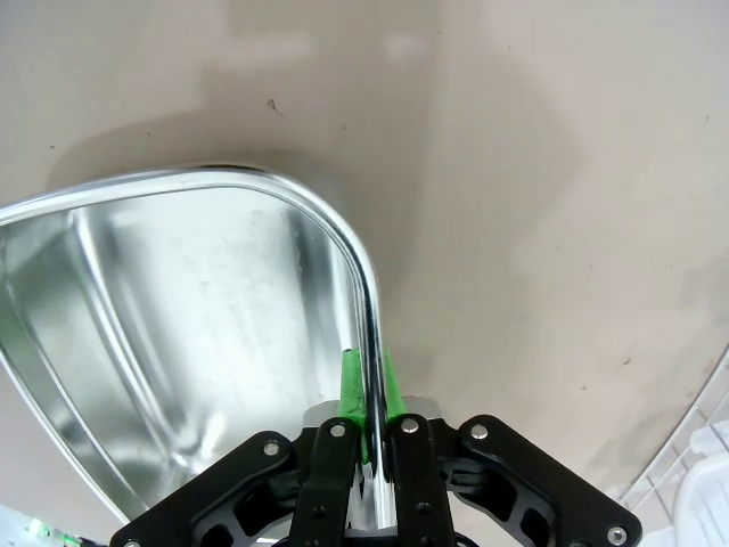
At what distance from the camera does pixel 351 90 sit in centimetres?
11.6

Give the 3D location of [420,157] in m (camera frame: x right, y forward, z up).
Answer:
(0.018, 0.127, 0.039)

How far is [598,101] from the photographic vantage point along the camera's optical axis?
0.380ft

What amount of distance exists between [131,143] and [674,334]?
25.5 centimetres

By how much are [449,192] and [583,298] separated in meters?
0.077

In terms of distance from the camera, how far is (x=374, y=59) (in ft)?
0.363

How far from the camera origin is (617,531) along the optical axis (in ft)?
0.204

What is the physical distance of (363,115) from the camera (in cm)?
12.0

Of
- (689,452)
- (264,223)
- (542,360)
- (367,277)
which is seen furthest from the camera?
(689,452)

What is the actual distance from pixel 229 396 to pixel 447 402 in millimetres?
99

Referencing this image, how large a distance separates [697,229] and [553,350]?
8.8 cm

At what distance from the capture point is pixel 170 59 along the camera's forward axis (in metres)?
0.107

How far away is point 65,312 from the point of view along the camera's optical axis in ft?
0.484

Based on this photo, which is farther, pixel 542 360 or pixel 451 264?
pixel 542 360

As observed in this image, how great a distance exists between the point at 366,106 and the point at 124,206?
0.090 metres

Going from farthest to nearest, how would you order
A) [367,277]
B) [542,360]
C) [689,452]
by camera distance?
[689,452], [542,360], [367,277]

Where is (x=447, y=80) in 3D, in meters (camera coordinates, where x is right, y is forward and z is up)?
(0.025, 0.114, 0.061)

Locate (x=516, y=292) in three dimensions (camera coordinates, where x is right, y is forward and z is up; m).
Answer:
(0.059, 0.154, -0.004)

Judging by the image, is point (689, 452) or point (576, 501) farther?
point (689, 452)

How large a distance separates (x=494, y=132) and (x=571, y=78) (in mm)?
34

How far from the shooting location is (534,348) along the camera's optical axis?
0.555 ft

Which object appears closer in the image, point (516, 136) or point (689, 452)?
point (516, 136)

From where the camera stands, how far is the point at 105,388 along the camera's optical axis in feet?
0.552
